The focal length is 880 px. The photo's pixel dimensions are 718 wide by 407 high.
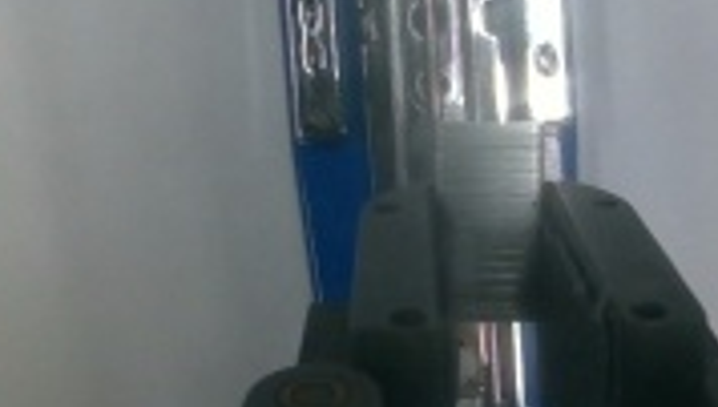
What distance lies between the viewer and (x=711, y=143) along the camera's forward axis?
17.9cm

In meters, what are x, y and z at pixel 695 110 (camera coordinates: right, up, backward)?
(0.070, 0.019, -0.178)

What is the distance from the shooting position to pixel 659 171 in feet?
0.590

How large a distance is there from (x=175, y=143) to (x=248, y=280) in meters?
0.032

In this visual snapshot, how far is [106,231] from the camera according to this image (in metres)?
0.188

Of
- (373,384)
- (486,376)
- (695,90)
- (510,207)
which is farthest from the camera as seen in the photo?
(695,90)

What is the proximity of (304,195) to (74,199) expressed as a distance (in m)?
0.051

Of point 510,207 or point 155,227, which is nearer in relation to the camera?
point 510,207

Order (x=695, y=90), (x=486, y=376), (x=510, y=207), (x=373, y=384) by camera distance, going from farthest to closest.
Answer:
(x=695, y=90), (x=486, y=376), (x=510, y=207), (x=373, y=384)

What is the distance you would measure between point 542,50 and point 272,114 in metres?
0.057

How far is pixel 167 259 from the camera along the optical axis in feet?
0.616

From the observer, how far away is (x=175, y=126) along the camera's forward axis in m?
0.186

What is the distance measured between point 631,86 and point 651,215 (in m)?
0.027

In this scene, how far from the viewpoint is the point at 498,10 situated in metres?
0.160

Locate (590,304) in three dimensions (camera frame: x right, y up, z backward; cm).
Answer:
(2.1, -0.9, -8.0)

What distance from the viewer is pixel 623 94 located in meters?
0.179

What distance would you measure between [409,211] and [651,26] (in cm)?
10.5

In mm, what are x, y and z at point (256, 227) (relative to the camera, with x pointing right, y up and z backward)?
(-21, -5, -186)

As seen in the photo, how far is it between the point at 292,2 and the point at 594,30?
6.2 centimetres

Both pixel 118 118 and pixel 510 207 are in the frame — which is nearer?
pixel 510 207

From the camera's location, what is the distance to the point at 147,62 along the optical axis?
0.185m

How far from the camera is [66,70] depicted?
0.186m

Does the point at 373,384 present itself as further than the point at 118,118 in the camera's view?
No
